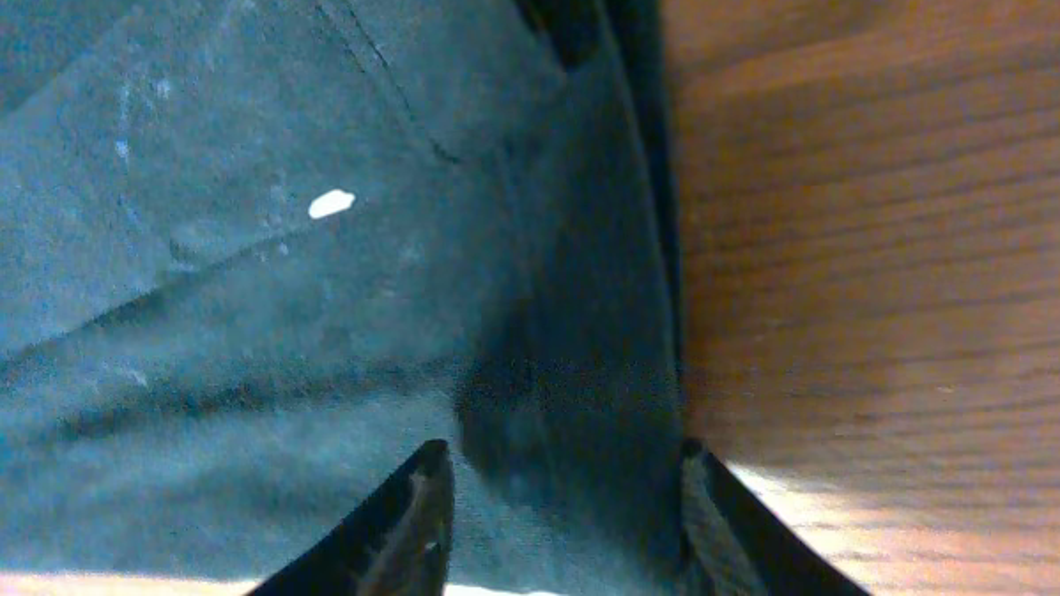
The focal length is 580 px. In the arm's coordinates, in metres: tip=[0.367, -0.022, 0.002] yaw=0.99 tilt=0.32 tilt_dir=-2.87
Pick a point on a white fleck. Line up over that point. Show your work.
White fleck: pixel (337, 200)
Spot straight below the gripper: (571, 460)
Error right in the image ≈ -0.042 m
Error up in the image ≈ 0.046 m
Image right, in the arm's axes = (cos(yaw), sin(yaw)) = (cos(0.99), sin(0.99)) = (0.549, 0.836)
Image up, in the arm's axes = (-sin(yaw), cos(yaw)) = (-0.836, 0.549)
Move = error right * image right + error up * image up = -0.042 * (0.549, 0.836) + 0.046 * (-0.836, 0.549) = (-0.062, -0.010) m
Target = tip + move = (0.367, -0.022) + (-0.062, -0.010) = (0.305, -0.032) m
Length of the move = sqrt((-0.062)^2 + (-0.010)^2) = 0.063 m
Lined up before moving (within 0.02 m)? 0.063 >= 0.02, so no
